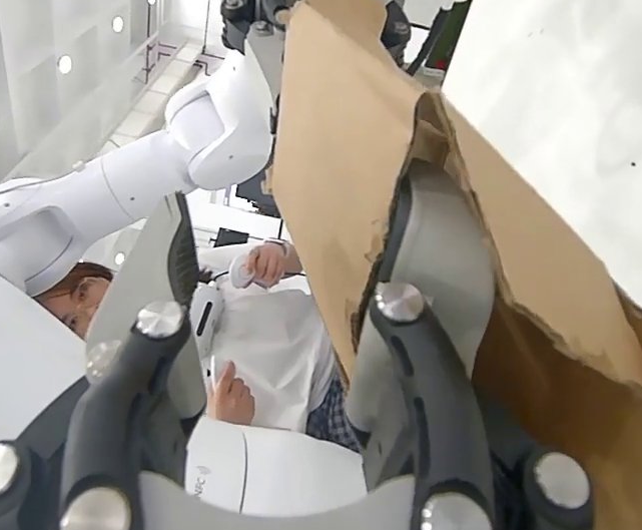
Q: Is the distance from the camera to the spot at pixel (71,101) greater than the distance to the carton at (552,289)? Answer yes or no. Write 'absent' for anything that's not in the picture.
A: Yes
